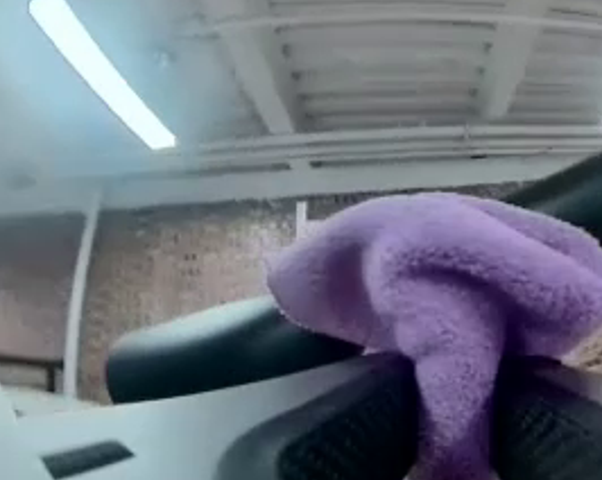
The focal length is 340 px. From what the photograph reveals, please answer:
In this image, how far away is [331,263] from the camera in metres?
0.112

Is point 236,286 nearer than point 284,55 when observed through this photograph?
No

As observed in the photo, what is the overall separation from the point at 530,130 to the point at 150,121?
2.594m

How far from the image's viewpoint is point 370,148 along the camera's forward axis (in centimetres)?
249.7

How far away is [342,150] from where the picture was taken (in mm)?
2558

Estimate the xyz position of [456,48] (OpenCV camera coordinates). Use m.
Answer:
(0.952, -1.297, 1.887)

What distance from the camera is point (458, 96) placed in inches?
91.90

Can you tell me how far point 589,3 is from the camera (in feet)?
4.056

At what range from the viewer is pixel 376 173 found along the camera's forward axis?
276.3 centimetres

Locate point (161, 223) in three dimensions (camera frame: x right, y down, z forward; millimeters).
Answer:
(-1228, -124, 3196)

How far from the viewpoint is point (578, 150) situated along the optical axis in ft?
6.910

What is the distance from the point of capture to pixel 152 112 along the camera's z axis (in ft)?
6.704

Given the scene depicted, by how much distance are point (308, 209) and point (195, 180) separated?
3.600 feet

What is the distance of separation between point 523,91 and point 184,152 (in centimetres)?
275.6

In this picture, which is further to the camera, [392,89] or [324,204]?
[324,204]

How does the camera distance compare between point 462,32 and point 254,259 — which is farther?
point 254,259

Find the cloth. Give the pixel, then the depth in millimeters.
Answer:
[456, 293], 84 millimeters

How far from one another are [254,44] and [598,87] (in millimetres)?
2653
